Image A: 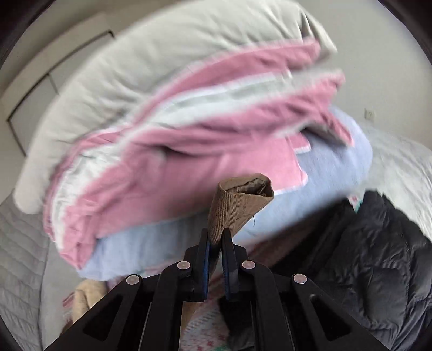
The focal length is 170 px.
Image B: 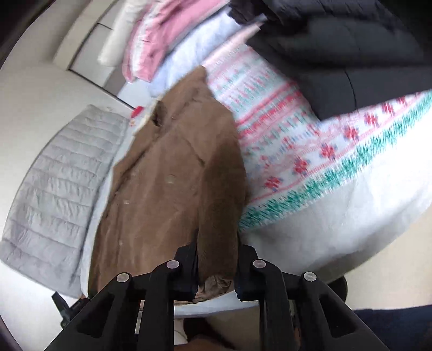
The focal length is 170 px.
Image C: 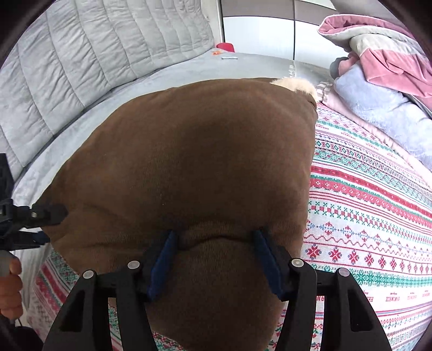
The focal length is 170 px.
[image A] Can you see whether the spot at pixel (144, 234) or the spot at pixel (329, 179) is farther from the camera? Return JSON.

{"result": "spot at pixel (144, 234)"}

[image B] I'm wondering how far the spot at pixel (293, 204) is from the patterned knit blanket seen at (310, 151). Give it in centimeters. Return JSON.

{"result_cm": 5.4}

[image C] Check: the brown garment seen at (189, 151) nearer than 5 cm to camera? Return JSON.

{"result": false}

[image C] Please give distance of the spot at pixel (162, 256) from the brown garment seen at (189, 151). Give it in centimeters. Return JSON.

{"result_cm": 7.9}

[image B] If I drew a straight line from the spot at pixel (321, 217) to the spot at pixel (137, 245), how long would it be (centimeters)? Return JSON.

{"result_cm": 22.9}

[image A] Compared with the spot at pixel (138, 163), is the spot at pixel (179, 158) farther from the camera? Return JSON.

{"result": true}

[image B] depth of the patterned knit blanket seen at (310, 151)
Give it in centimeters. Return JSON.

{"result_cm": 13.5}

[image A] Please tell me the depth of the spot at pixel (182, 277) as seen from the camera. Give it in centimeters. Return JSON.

{"result_cm": 7.5}

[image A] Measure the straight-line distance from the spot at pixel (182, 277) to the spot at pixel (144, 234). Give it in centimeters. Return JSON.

{"result_cm": 35.4}

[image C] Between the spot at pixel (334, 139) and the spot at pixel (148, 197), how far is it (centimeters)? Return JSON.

{"result_cm": 33.2}

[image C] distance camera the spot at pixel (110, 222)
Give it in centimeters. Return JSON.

{"result_cm": 11.1}

